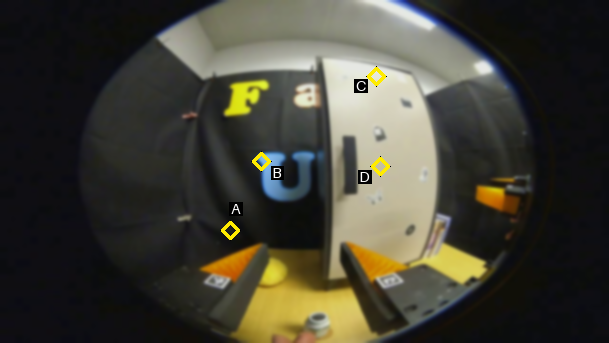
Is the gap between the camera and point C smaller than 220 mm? No.
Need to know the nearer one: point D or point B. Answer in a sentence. I'd say point D.
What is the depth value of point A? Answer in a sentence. The depth is 798 mm.
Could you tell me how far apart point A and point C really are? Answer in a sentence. They're about 1094 mm apart.
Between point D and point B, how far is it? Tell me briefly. About 645 mm apart.
